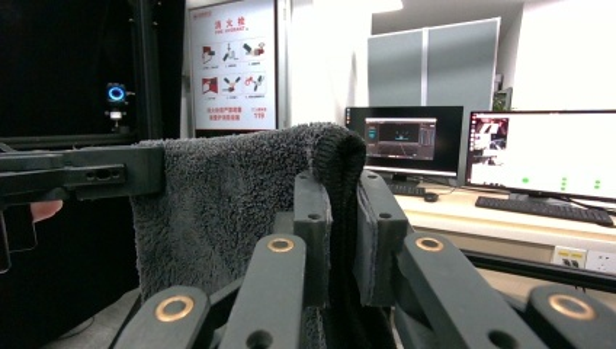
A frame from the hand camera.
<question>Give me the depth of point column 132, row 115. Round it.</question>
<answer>1.5 m</answer>
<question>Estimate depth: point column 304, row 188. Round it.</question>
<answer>0.1 m</answer>
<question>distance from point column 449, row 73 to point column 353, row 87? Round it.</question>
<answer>0.5 m</answer>
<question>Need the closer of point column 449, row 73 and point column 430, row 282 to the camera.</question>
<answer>point column 430, row 282</answer>
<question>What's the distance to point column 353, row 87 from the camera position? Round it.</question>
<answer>1.9 m</answer>
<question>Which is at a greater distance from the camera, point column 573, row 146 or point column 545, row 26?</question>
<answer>point column 545, row 26</answer>
